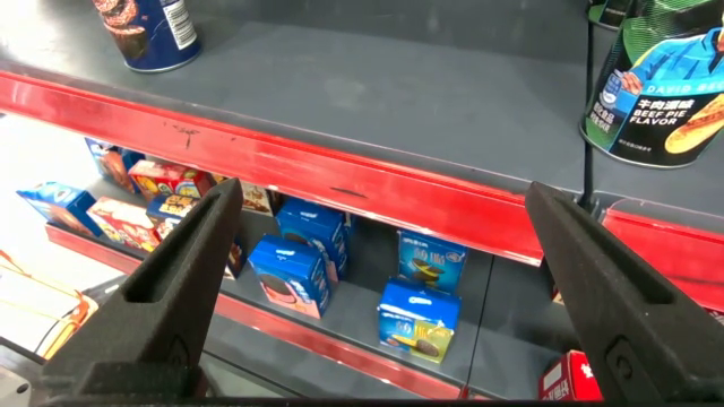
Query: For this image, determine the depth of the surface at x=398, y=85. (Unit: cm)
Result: About 28.6cm
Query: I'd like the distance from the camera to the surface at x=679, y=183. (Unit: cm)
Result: About 20.2cm
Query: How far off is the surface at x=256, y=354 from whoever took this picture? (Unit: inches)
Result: About 30.5in
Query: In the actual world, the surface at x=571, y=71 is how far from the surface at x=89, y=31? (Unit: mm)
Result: About 471mm
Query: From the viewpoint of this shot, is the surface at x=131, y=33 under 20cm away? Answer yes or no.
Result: No
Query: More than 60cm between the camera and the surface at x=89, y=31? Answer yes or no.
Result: No
